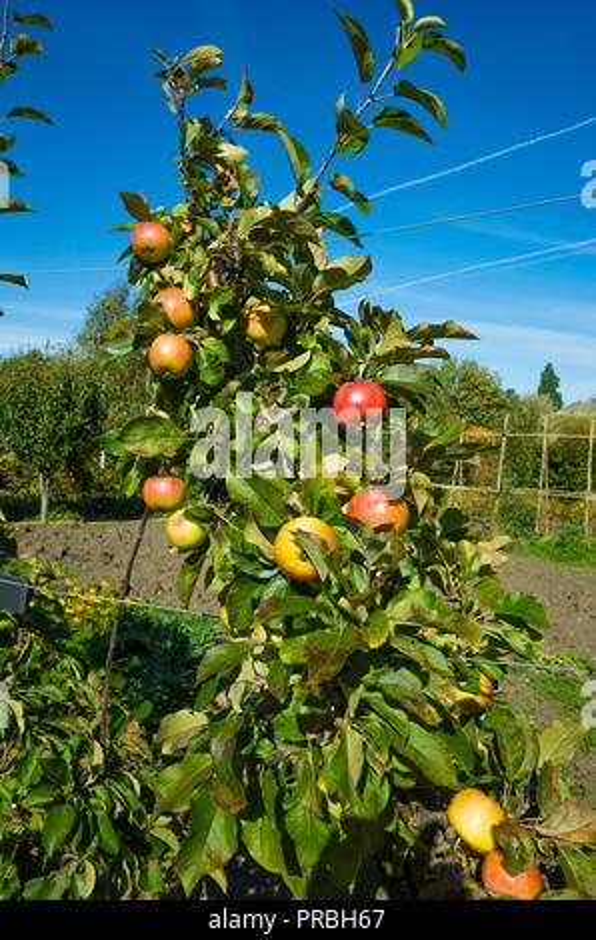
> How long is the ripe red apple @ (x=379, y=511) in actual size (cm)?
7.2
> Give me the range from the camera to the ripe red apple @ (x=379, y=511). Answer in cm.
83.0
